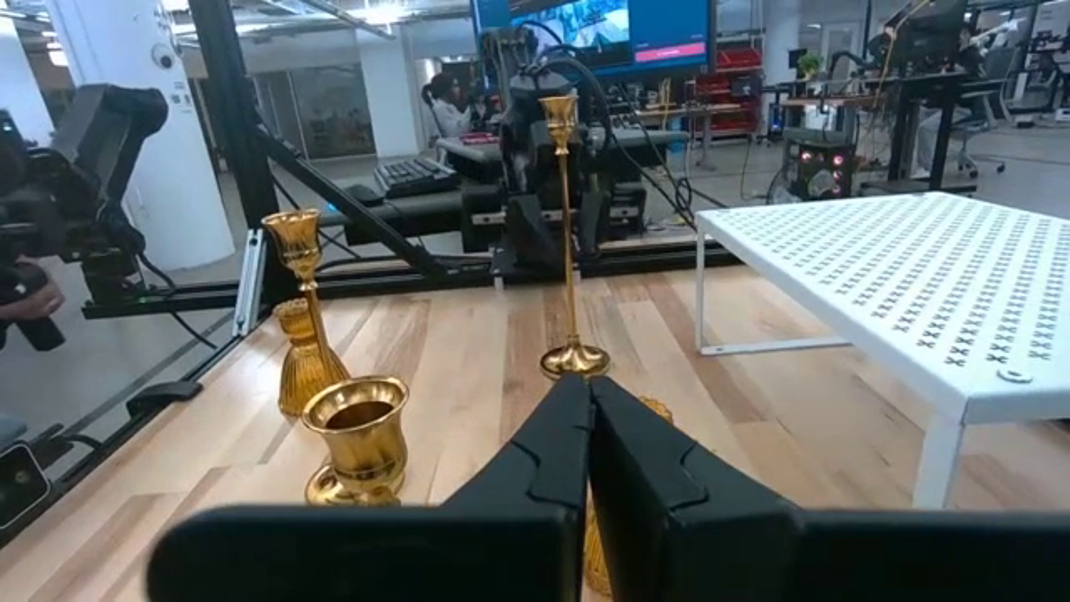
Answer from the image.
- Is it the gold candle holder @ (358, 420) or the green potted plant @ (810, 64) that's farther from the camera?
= green potted plant
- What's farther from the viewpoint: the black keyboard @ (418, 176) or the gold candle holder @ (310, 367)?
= black keyboard
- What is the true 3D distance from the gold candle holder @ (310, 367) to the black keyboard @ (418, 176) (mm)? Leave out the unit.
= 728
